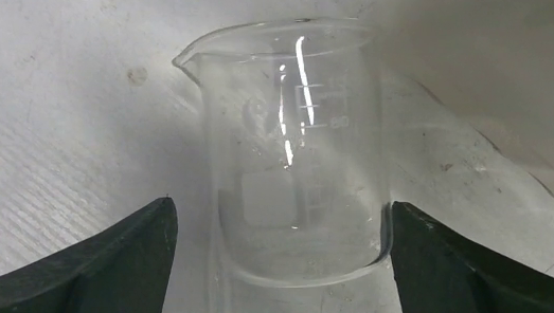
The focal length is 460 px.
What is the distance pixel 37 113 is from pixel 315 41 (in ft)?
0.318

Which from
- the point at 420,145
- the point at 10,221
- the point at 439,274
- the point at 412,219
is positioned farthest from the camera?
the point at 420,145

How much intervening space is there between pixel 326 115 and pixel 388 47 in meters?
0.035

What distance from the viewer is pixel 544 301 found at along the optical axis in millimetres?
67

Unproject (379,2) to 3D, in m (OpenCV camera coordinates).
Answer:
(0.039, -0.058, 0.172)

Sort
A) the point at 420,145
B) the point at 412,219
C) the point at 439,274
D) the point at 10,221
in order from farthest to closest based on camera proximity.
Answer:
the point at 420,145 → the point at 10,221 → the point at 412,219 → the point at 439,274

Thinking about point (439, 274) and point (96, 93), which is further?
point (96, 93)

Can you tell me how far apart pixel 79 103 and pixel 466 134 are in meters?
0.144

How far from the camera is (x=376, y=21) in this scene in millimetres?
172

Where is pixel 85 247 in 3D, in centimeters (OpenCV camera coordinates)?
(-4.2, 2.0, 10.1)

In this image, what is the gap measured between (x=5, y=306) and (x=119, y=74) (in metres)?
0.106

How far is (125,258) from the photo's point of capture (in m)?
0.105

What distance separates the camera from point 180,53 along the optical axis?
0.161m

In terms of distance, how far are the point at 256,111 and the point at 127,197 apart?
0.174 ft

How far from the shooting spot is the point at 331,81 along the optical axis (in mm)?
163

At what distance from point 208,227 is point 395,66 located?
0.300 feet

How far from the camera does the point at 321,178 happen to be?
0.536ft

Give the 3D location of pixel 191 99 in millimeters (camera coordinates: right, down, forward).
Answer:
(-30, -20, 162)

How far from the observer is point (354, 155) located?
16.7 cm

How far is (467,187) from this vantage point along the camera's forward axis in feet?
0.592

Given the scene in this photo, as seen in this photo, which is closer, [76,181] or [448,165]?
[76,181]

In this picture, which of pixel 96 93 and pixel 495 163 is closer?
pixel 96 93

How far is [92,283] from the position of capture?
0.288ft
